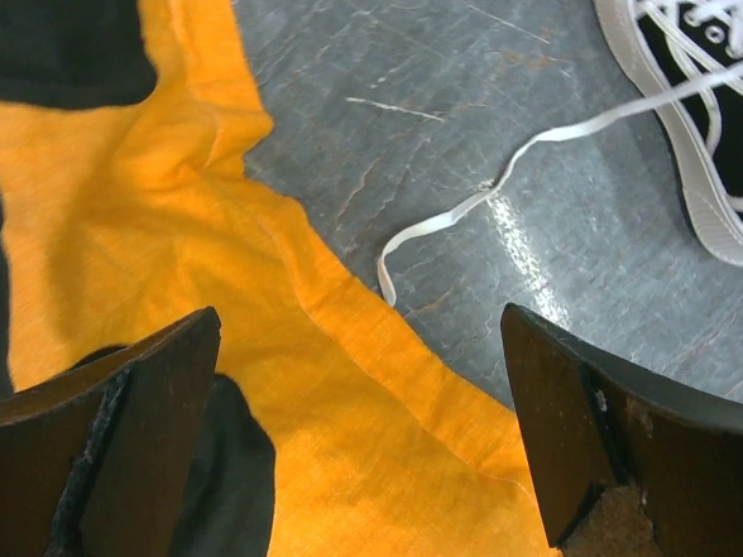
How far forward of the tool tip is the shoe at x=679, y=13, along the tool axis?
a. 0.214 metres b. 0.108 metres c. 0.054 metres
a.
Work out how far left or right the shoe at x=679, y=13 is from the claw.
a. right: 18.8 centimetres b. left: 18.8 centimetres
a.
